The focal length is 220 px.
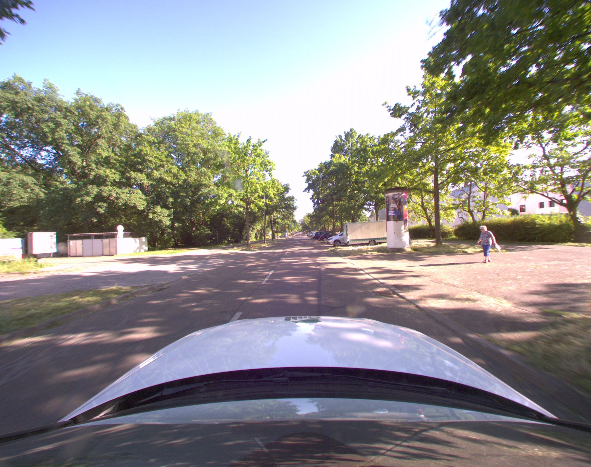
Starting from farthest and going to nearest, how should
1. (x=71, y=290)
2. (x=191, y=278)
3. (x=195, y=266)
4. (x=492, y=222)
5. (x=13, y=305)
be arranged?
(x=492, y=222) > (x=195, y=266) > (x=191, y=278) > (x=71, y=290) > (x=13, y=305)

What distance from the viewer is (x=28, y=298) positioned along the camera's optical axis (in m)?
6.21

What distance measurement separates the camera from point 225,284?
728cm

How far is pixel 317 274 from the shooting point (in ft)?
27.1

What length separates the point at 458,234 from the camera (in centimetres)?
2367

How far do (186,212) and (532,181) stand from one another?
3241 centimetres

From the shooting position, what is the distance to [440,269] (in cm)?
849

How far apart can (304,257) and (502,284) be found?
9621 millimetres

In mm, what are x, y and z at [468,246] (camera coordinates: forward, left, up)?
(14360, -10985, -937)

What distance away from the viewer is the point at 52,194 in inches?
1124

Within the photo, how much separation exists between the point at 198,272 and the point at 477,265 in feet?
39.6

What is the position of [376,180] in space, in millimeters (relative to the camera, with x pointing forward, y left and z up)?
(16187, -5598, 3725)

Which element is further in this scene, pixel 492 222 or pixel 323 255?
pixel 492 222

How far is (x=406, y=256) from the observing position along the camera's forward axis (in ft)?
40.5

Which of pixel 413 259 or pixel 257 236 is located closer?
pixel 413 259

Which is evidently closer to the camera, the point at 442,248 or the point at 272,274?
the point at 272,274

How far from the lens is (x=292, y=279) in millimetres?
7427

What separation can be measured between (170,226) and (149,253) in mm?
3802

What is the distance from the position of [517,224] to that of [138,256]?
31.4 m

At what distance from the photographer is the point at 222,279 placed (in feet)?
27.3

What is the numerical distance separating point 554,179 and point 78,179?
152 feet

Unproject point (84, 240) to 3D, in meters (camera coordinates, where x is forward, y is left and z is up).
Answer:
(21.51, 20.93, -0.83)

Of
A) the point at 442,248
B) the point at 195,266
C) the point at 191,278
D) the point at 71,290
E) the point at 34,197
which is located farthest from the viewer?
the point at 34,197
